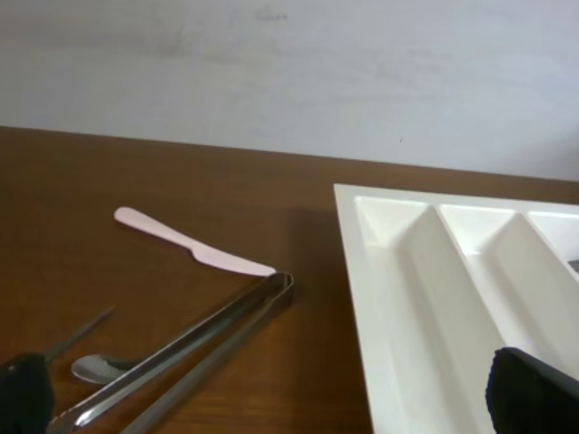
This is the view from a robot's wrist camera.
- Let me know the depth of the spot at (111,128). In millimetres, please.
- Its depth is about 624 mm.
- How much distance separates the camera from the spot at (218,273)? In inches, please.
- 15.3 in.
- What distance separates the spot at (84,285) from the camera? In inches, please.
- Estimated at 14.1 in.
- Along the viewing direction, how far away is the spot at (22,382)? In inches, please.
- Maybe 3.3 in.
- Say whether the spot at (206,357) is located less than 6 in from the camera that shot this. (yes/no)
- No
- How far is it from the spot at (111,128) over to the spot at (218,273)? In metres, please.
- It comes to 0.343 m.
